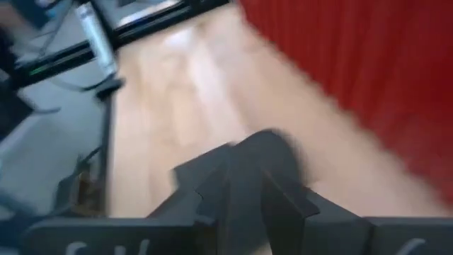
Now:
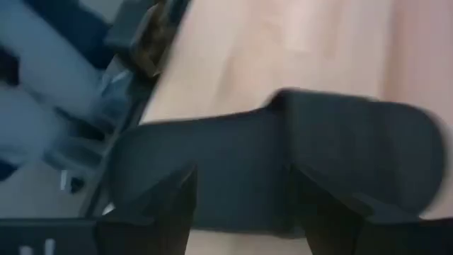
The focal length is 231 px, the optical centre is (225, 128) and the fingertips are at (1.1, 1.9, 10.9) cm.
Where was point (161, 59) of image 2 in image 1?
[100, 205]
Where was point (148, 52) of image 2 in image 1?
[87, 205]
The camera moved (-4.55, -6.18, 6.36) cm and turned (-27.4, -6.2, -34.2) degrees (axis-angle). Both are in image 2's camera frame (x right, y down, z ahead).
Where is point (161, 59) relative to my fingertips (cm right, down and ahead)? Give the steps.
Same point in image 1: (100, 205)
Lens distortion: small
Corrected for the turn = (100, 205) rotated by (27.4, 6.2, 34.2) degrees = (138, 22)
Shift in y = 22 - 59 = -37 px
Pixels from centre = 22 - 128 = -106 px
Depth = (focal length * move down - pixels from centre * move ahead) / shift = (231 * (-6.18) - (-106) * 6.36) / (-37) = (-1427.58 - (-674.16)) / (-37) = -753.42 / (-37) = 20.4 cm
Right of the camera = (x - centre x) * depth / focal length = (161 - 225) * 20.4 / 231 = -5.7 cm
Down from the camera = (y - centre y) * depth / focal length = (59 - 128) * 20.4 / 231 = -6.1 cm
From the fingertips = (right, down, depth) - fingertips = (-5.7, -6.1, 20.4) - (1.1, 1.9, 10.9) = (-6.8, -8.0, 9.5) cm
Between the fingers? no
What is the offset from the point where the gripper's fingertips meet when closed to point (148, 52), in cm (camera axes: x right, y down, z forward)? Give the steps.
Same point in image 1: (87, 205)
Lens distortion: small
Corrected for the turn = (87, 205) rotated by (27.4, 6.2, 34.2) degrees = (127, 15)
Shift in y = 15 - 52 = -37 px
Pixels from centre = 15 - 128 = -113 px
Depth = (focal length * move down - pixels from centre * move ahead) / shift = (231 * (-6.18) - (-113) * 6.36) / (-37) = (-1427.58 - (-718.68)) / (-37) = -708.9 / (-37) = 19.2 cm
Right of the camera = (x - centre x) * depth / focal length = (148 - 225) * 19.2 / 231 = -6.4 cm
Down from the camera = (y - centre y) * depth / focal length = (52 - 128) * 19.2 / 231 = -6.3 cm
From the fingertips = (right, down, depth) - fingertips = (-6.4, -6.3, 19.2) - (1.1, 1.9, 10.9) = (-7.5, -8.2, 8.3) cm
Between the fingers? no
